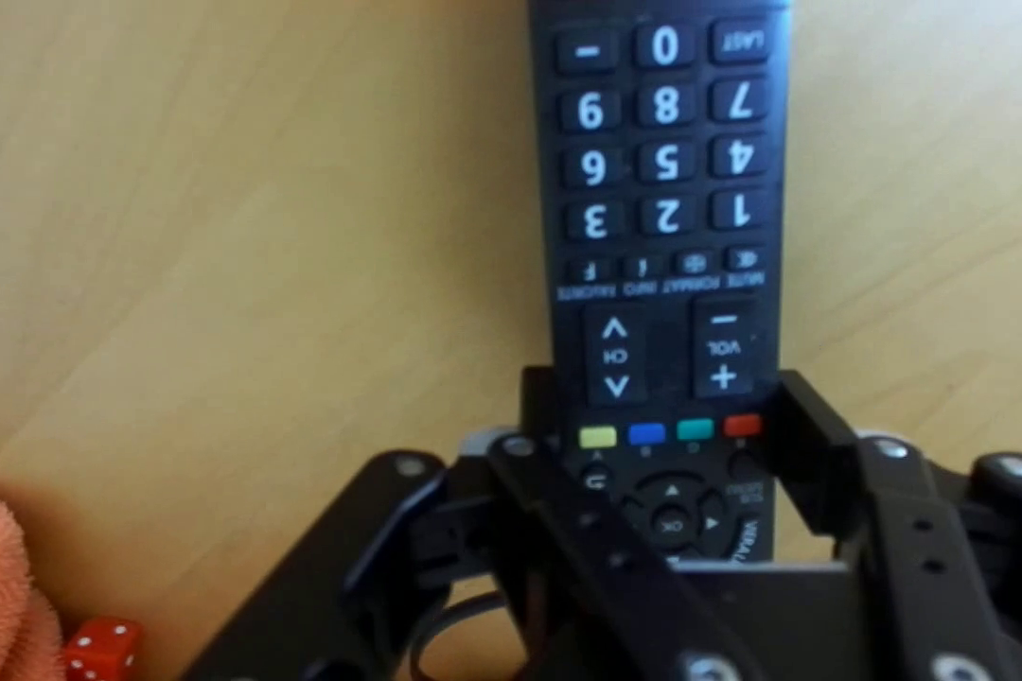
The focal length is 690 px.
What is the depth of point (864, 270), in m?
0.178
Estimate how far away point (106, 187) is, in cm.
17.0
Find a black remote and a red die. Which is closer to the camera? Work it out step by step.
Black remote: pixel (658, 69), depth ≈ 13.2 cm
Red die: pixel (102, 646), depth ≈ 21.2 cm
Comparison: 13.2 < 21.2
Closer to the camera: black remote
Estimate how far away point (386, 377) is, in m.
0.190
